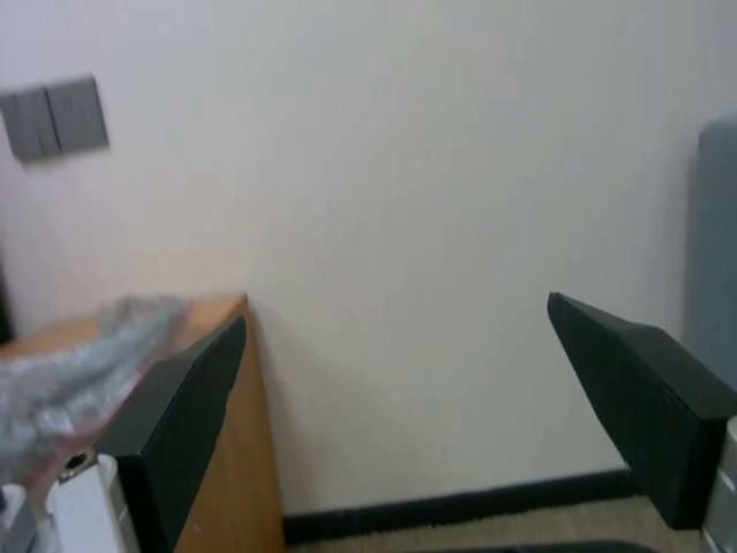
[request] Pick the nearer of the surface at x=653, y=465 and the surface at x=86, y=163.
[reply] the surface at x=653, y=465
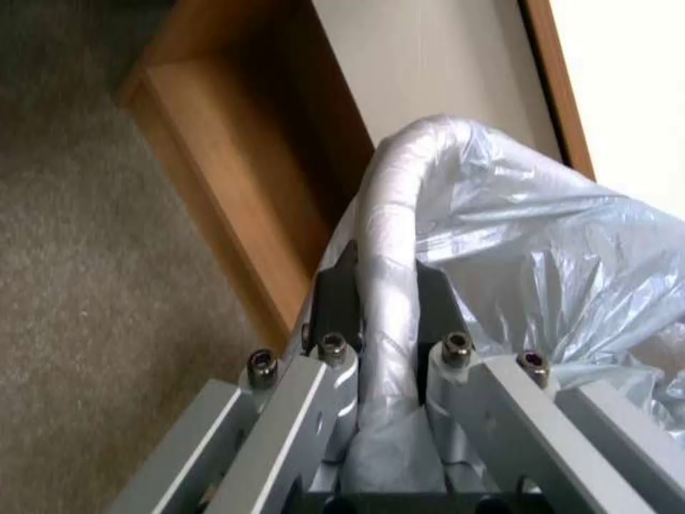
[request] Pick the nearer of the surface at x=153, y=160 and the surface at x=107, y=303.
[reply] the surface at x=107, y=303
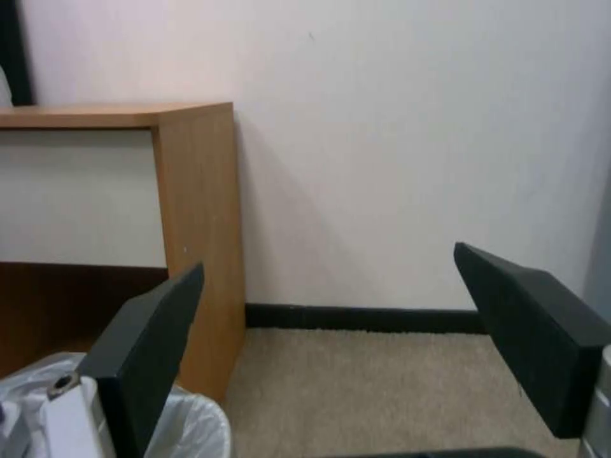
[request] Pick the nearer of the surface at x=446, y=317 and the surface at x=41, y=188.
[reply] the surface at x=41, y=188
